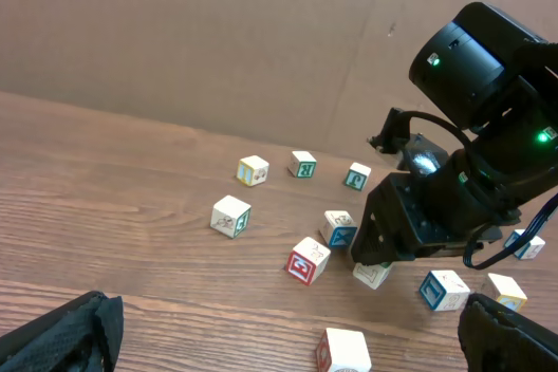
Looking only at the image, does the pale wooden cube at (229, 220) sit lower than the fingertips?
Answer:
No.
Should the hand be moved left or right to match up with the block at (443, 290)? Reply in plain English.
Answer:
To bring the tool in line with the block at (443, 290), nudge it right.
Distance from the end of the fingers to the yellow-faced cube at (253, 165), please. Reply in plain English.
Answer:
Measured at the fingertips, my distance to the yellow-faced cube at (253, 165) is 14.7 inches.
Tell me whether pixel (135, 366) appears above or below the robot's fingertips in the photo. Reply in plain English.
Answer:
In the photo, pixel (135, 366) is below the robot's fingertips.
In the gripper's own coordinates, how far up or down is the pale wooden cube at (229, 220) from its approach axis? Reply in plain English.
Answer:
The up/down move of the end effector in its own frame that lines it up with the pale wooden cube at (229, 220) is 4.5 inches down.
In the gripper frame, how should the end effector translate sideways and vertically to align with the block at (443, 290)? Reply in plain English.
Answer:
To line the gripper up with the block at (443, 290) in its own frame, it should move 6.4 inches to the right and 6.5 inches down.
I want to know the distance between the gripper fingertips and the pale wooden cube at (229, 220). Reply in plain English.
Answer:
The pale wooden cube at (229, 220) sits 10.7 inches from the gripper's fingertips.
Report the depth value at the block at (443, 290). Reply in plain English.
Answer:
From the lens, the block at (443, 290) is about 13.3 inches away.
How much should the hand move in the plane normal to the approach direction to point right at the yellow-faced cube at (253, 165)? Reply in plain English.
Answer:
The sideways and vertical offset from the gripper's axis to the yellow-faced cube at (253, 165) is 1.4 inches to the left and 3.9 inches down.
